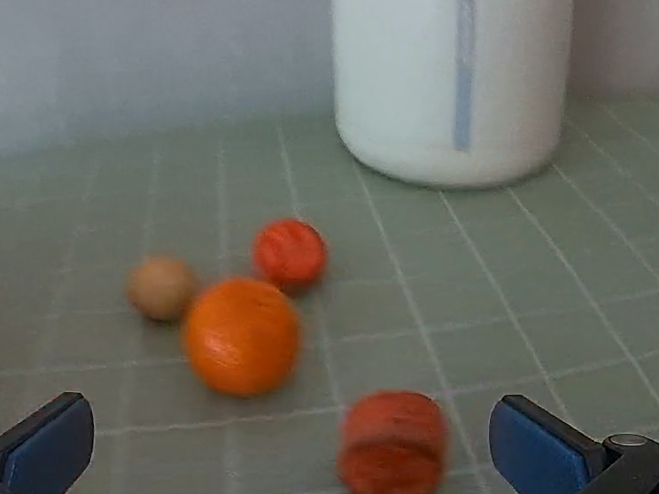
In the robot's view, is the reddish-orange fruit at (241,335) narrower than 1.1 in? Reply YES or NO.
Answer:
NO
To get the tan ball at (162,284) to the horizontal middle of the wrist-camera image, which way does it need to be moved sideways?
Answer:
right
